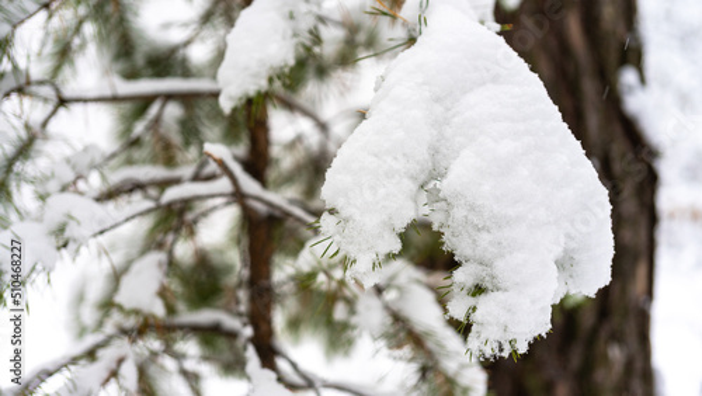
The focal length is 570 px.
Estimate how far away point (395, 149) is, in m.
0.621
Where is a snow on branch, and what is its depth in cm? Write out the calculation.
Location: (253, 186)
Edges: (204, 149), (308, 223)
Span in pixels = √((308 - 204)² + (223 - 149)²) = 128 px
True span ≈ 24.0 cm
Depth = focal length · true span / span in pixels = 570 · 24.0 / 128 = 106.9 cm
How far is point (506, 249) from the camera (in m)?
0.594
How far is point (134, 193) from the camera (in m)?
1.196
